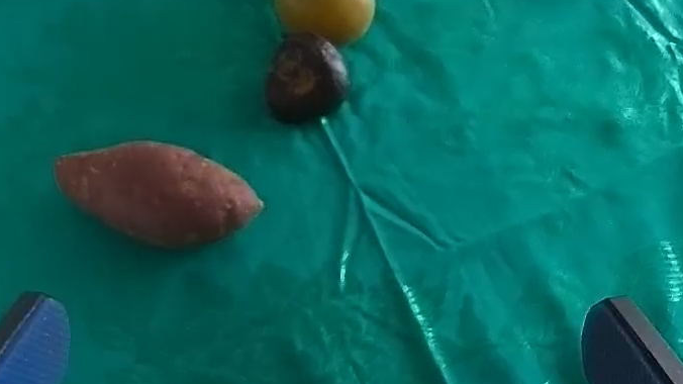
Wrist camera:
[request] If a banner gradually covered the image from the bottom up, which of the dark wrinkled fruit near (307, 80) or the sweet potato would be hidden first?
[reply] The sweet potato.
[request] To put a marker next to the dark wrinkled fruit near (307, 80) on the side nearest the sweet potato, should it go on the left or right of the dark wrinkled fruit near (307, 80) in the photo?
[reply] Left.
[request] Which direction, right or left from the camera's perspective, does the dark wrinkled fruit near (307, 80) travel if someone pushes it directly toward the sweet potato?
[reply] Left.
